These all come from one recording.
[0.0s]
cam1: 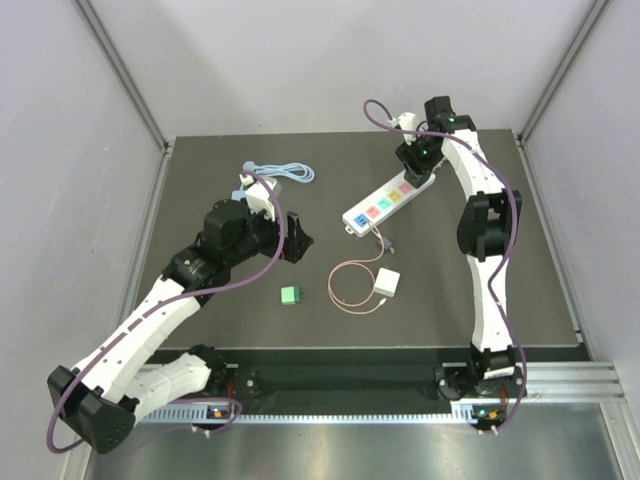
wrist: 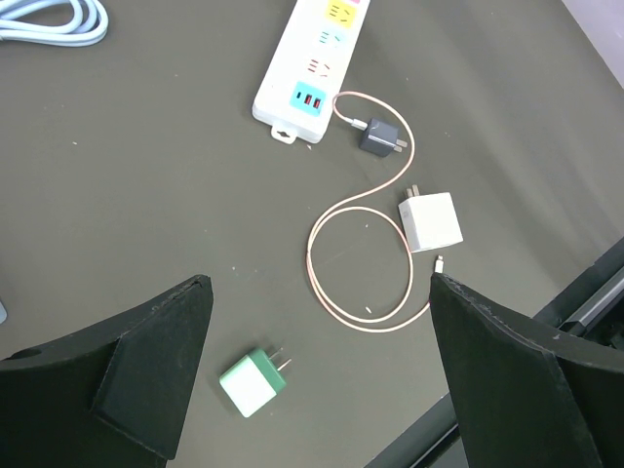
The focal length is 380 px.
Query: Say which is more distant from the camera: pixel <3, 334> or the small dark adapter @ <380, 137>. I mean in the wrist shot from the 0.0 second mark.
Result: The small dark adapter @ <380, 137> is the more distant one.
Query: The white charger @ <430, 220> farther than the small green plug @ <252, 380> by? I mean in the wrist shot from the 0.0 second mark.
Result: Estimated 8.3 centimetres.
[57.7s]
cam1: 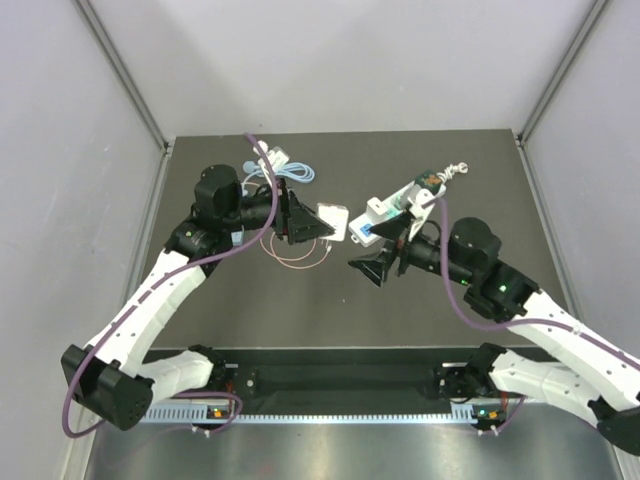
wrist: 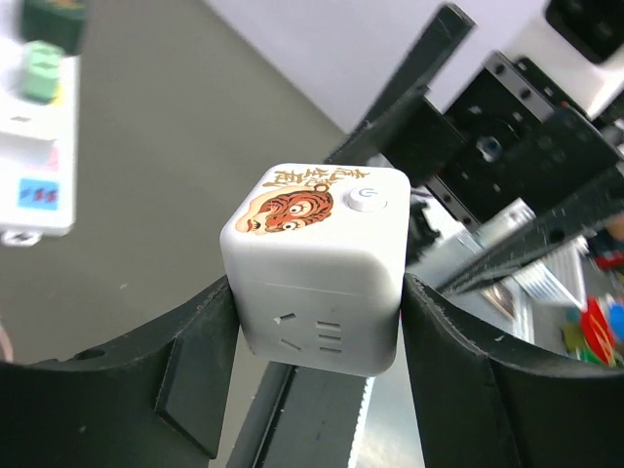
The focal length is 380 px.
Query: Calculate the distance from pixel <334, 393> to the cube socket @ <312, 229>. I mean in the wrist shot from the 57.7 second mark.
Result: About 45.8 centimetres, straight-line.
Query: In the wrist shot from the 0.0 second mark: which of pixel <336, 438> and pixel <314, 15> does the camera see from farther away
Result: Pixel <314, 15> lies farther out.
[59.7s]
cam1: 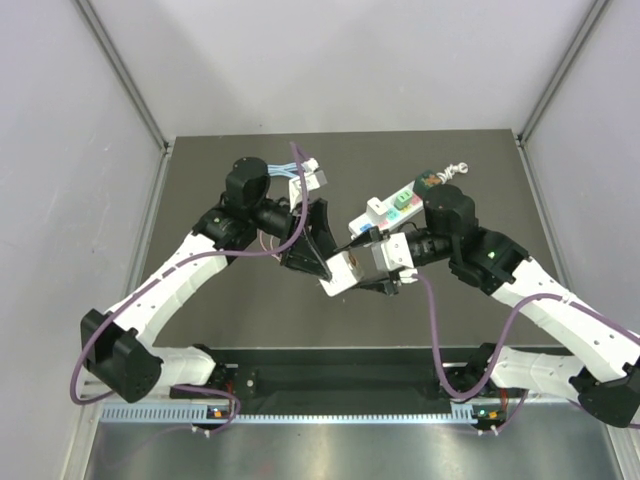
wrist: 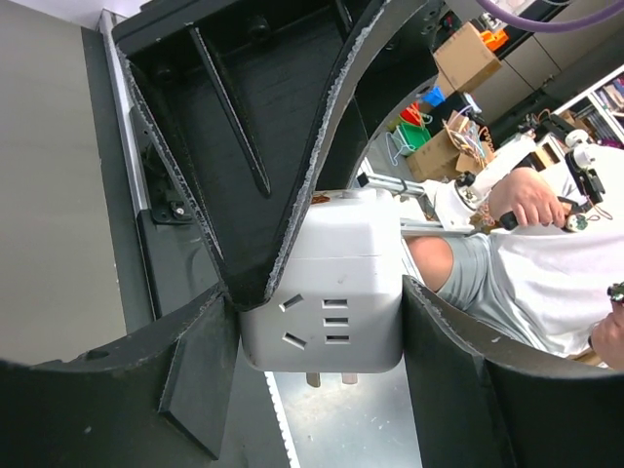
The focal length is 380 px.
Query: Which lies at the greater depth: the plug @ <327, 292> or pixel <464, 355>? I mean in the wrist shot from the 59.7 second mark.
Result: Farther: the plug @ <327, 292>
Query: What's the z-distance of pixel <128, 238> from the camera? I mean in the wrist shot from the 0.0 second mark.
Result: 34.9 centimetres.
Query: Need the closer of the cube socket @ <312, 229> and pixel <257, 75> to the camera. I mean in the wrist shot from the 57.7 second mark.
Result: The cube socket @ <312, 229> is closer to the camera.
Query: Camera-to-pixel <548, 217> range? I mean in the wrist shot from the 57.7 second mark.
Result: Close to 18.9 centimetres.
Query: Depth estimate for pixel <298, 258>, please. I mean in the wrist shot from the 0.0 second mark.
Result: 38.7 centimetres or so.
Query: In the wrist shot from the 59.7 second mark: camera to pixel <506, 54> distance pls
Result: I'd say 398.0 centimetres.
